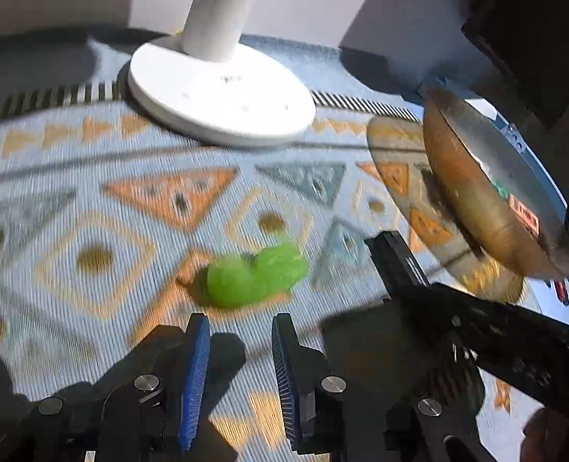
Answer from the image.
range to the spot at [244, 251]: 7 in
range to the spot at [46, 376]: 4 in
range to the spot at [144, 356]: 5 in
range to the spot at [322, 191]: 9 in
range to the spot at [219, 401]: 5 in
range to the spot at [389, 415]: 3 in
